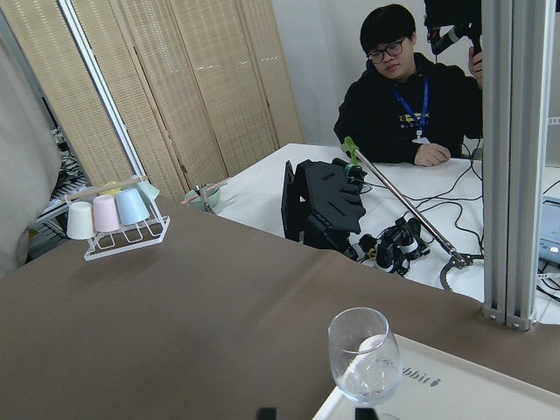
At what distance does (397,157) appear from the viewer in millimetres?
1396

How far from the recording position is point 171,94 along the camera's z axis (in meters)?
1.954

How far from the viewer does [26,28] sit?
154.5 cm

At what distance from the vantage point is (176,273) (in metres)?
0.963

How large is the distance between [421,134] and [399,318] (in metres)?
1.109

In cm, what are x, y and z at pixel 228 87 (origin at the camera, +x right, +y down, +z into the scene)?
(-29.8, -69.3, 230.3)

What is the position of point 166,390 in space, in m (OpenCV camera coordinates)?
(-0.188, 0.299, 0.664)

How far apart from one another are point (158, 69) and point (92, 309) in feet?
4.281

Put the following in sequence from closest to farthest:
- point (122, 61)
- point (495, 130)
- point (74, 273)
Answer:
point (495, 130) < point (74, 273) < point (122, 61)

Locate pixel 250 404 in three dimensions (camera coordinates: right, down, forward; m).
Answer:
(-0.045, 0.291, 0.601)

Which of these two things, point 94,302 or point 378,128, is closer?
point 94,302

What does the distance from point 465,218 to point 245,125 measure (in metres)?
1.640

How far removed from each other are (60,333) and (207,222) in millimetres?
450

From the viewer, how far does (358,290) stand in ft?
2.481

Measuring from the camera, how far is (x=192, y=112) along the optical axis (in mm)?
2108

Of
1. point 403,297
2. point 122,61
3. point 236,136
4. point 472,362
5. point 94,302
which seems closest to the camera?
point 472,362

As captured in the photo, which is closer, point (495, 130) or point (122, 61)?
point (495, 130)

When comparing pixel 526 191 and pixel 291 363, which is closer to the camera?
pixel 526 191

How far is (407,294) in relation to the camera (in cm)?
71.3

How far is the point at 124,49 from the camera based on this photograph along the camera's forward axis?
5.652 feet

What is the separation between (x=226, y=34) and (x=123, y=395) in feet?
6.626

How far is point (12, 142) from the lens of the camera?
5.373 feet

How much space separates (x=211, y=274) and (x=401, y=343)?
0.461 meters
